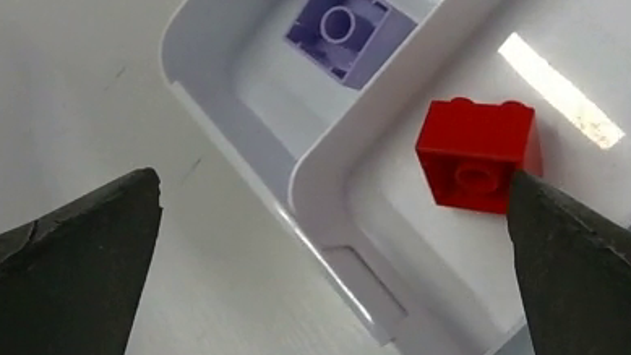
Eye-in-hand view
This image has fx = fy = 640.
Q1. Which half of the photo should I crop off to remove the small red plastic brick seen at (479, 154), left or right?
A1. right

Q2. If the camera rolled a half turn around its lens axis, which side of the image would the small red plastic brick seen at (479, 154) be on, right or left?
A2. left

